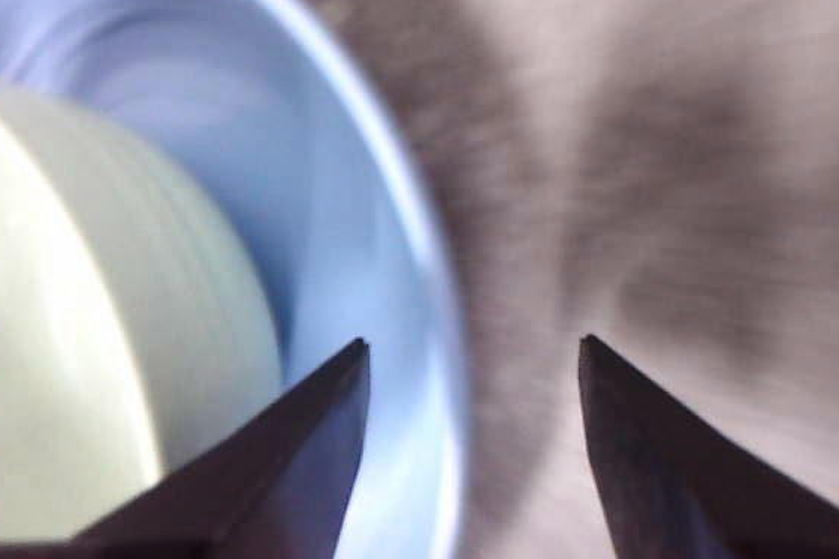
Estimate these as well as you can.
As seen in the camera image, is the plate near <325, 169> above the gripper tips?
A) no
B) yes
B) yes
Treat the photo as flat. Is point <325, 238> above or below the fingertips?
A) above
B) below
A) above
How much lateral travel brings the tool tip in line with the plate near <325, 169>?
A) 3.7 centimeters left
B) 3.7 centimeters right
A) 3.7 centimeters left
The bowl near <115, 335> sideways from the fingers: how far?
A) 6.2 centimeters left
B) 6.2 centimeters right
A) 6.2 centimeters left
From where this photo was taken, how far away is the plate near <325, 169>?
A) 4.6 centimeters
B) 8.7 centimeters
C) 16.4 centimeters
C) 16.4 centimeters
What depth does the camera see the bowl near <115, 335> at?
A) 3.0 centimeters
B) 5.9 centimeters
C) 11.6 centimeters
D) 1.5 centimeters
C) 11.6 centimeters
